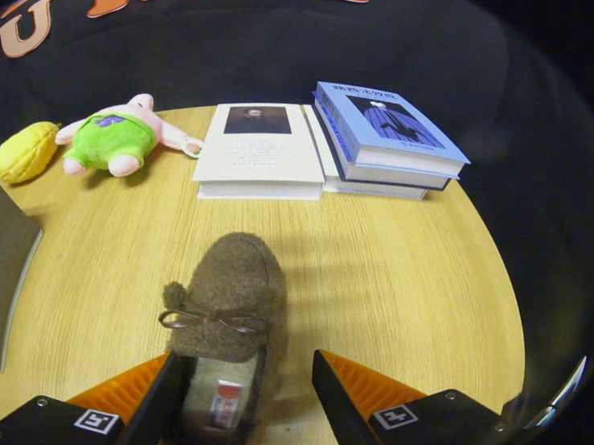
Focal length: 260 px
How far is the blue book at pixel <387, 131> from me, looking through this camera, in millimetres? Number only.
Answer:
306
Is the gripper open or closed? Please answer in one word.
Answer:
Open
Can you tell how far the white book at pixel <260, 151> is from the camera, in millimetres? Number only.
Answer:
357
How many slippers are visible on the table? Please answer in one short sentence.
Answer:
There is one slipper on the table.
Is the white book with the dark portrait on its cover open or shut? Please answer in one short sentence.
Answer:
The white book is shut.
